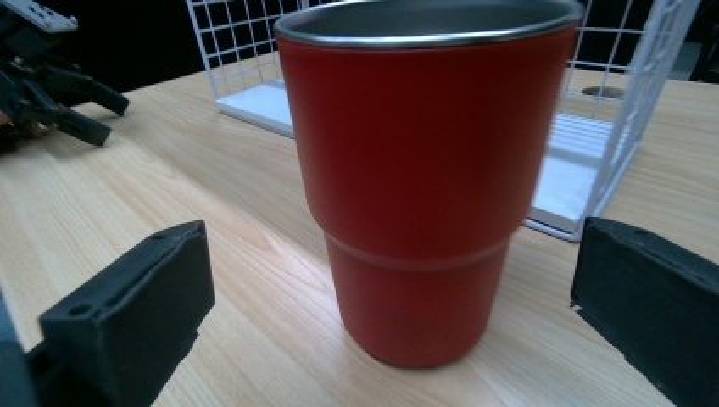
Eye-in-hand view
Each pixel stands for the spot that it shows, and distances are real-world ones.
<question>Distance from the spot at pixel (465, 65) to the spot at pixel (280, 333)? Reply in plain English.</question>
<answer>About 6 in, straight-line.</answer>
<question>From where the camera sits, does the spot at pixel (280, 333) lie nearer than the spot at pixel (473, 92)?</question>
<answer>No</answer>
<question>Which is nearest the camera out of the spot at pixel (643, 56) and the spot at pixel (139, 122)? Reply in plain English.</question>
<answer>I'd say the spot at pixel (643, 56).</answer>
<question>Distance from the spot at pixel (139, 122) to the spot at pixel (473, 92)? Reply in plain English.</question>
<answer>They're about 18 in apart.</answer>
